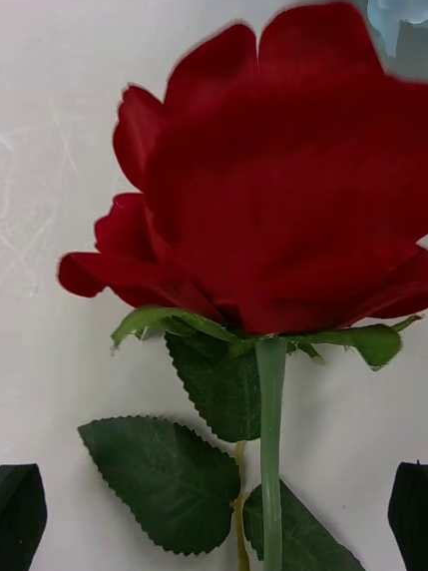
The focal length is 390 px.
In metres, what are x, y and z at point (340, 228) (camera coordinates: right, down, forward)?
(0.023, -0.010, 0.070)

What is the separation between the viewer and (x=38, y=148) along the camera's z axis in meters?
0.134

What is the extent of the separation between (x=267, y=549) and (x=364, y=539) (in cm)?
4.2

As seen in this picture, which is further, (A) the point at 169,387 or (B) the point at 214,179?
(A) the point at 169,387

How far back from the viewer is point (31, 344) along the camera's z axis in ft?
0.428

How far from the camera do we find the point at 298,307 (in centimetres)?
7.7

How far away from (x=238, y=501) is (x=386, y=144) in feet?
0.386

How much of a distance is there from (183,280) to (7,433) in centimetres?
9.2

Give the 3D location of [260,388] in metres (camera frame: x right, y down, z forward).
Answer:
(0.014, 0.032, 0.121)

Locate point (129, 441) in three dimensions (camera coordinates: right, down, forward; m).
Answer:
(-0.026, 0.049, 0.122)

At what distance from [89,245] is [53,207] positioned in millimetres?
18

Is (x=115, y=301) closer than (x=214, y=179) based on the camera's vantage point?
No

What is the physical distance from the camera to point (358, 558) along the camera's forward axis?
0.443 ft

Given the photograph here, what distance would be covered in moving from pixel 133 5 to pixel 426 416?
182 mm

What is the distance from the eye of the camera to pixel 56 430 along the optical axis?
130 millimetres

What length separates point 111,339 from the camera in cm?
13.2

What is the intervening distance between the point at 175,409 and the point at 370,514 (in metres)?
0.078

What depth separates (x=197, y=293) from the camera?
8.2 cm

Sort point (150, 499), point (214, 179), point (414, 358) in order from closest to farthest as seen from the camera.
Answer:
1. point (214, 179)
2. point (150, 499)
3. point (414, 358)

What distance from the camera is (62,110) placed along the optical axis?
0.135 meters

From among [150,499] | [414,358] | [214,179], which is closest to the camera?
[214,179]

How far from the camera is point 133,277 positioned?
0.079m
